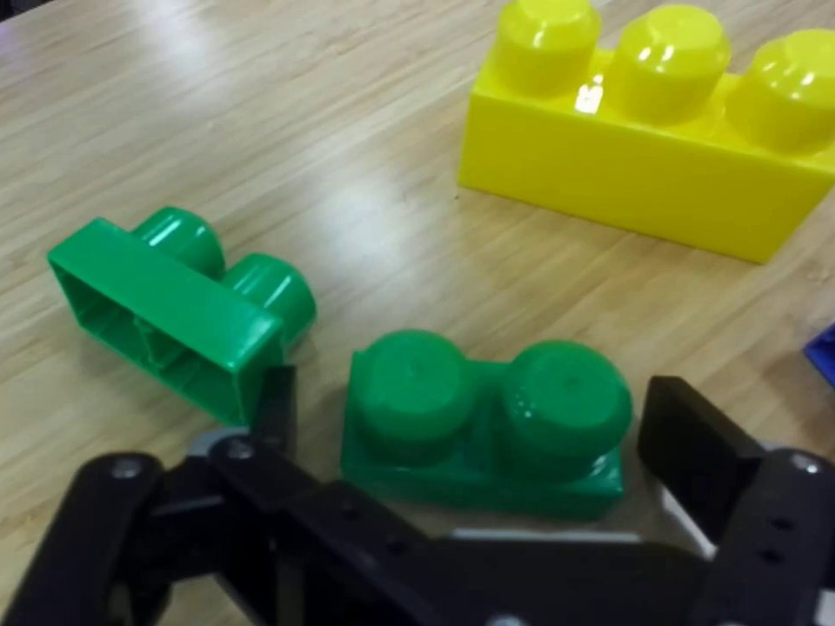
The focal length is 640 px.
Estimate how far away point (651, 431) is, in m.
0.154
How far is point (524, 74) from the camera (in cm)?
16.9
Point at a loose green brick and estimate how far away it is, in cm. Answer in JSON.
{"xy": [176, 303], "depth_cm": 15.0}
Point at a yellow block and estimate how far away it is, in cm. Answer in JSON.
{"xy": [649, 173], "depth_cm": 17.5}
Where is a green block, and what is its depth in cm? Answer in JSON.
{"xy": [484, 434], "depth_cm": 13.8}
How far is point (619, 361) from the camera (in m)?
0.170
